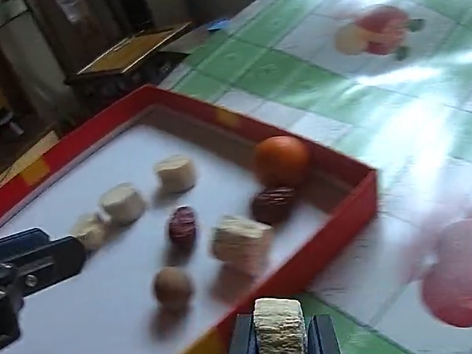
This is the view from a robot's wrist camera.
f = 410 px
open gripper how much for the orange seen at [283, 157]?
3.4 cm
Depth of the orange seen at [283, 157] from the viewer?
24.2 cm
